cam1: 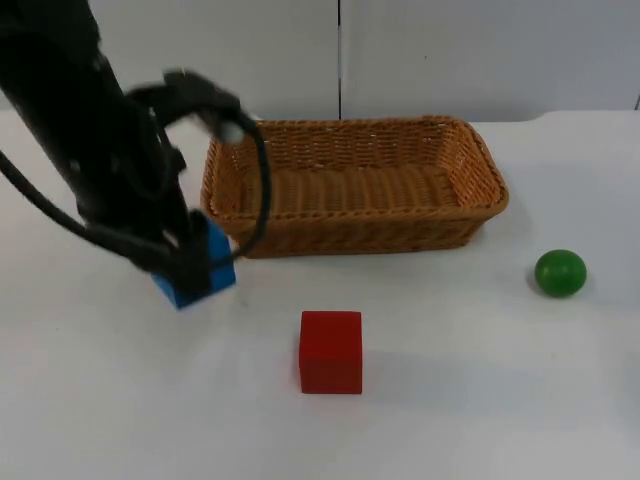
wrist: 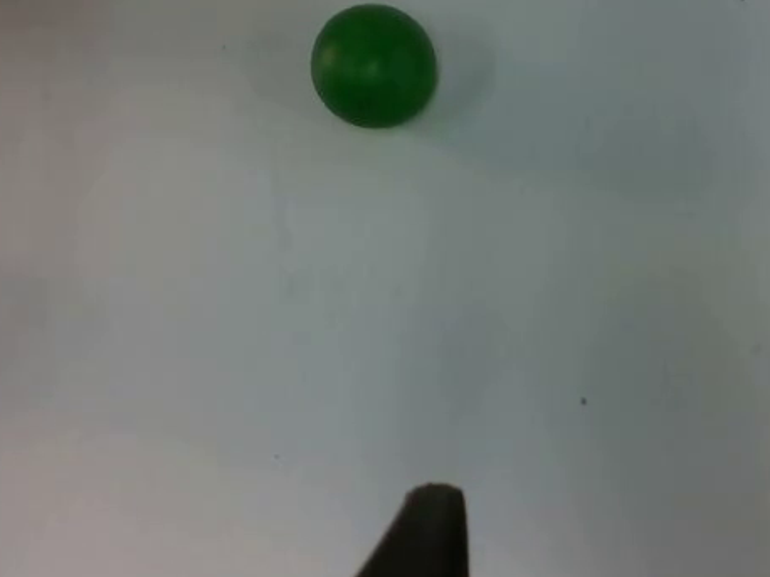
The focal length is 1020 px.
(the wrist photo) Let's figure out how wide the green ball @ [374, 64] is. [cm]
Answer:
5 cm
